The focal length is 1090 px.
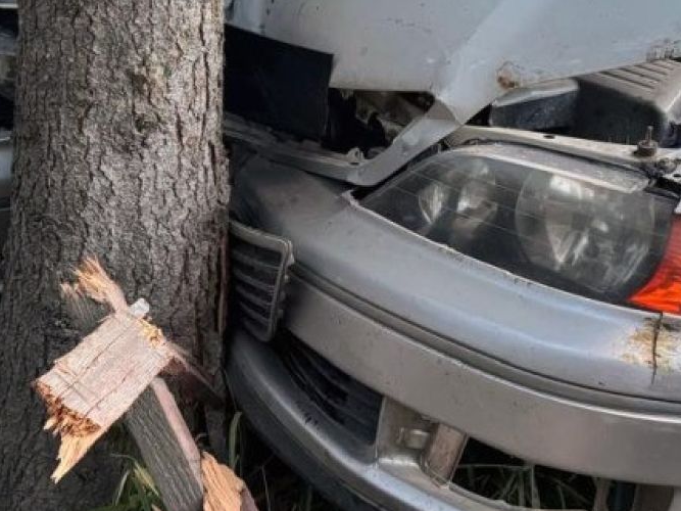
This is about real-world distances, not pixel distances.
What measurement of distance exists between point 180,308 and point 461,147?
23.7 inches

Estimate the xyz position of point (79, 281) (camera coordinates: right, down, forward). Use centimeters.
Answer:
(-43, 4, 180)

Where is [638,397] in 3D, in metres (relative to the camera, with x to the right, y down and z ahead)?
(0.41, 0.19, 1.54)

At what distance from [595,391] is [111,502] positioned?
1.00 metres

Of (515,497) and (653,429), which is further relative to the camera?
(515,497)

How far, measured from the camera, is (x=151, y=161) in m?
1.94

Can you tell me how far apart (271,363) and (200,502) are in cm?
34

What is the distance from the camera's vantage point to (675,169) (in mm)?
1713

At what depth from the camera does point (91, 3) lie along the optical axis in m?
1.85

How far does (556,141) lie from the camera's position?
6.02 feet

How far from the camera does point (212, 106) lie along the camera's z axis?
1988 millimetres

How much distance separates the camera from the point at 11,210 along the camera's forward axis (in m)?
2.10

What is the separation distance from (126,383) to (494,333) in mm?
553

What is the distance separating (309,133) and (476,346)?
0.62 m

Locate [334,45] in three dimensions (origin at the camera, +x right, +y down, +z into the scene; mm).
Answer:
(-12, -377, 1935)

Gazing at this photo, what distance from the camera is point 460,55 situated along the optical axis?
1.83 meters

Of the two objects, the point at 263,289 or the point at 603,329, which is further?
the point at 263,289

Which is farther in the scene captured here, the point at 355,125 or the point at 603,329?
the point at 355,125

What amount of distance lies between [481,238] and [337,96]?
480 millimetres

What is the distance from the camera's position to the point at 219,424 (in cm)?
213

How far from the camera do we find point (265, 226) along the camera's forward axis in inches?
78.9
